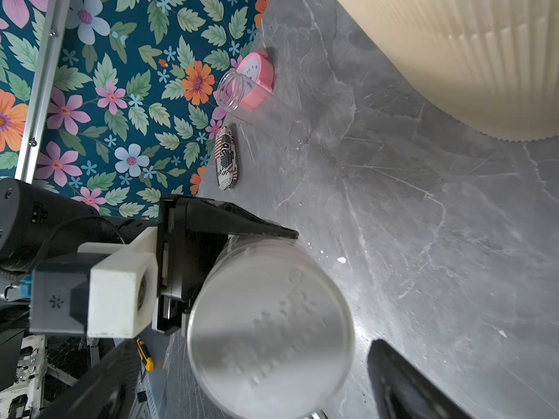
**the 3d offset from hand to the cream ribbed bin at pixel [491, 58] in hand frame**
14.1 cm right, 10.0 cm up, 10.3 cm forward

